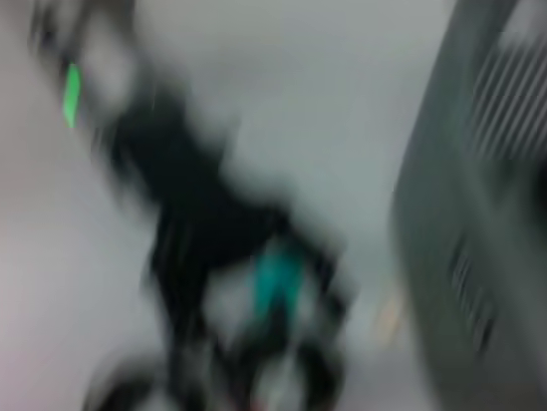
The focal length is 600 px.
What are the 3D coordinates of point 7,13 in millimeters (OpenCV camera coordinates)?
(-276, -200, 643)

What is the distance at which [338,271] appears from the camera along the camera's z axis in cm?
48.3

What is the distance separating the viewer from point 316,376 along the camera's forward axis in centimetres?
40.7

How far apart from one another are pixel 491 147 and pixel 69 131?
37.3 cm

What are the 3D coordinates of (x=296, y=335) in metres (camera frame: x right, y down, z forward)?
(0.017, 0.094, 0.436)

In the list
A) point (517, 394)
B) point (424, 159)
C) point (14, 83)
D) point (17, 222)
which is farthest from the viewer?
point (14, 83)

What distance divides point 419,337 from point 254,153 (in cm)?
22.6

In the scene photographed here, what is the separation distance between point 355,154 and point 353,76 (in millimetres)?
107

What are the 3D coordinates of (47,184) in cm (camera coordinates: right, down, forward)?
(-19.0, -1.8, 51.7)

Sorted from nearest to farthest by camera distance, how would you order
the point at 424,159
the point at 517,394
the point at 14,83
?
the point at 517,394, the point at 424,159, the point at 14,83

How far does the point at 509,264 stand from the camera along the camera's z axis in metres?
0.303

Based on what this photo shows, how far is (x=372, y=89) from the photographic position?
613 mm

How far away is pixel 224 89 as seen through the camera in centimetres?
59.7

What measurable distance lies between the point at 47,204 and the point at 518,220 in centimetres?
40.1

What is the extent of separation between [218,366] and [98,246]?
148 millimetres

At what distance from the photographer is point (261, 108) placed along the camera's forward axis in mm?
586

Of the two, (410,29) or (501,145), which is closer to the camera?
(501,145)

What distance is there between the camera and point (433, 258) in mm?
394

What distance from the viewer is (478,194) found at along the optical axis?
0.328 m

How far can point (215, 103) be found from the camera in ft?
1.920

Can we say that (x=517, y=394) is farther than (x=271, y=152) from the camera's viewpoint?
No

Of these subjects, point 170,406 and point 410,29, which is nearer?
point 170,406

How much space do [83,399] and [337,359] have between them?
0.177 metres
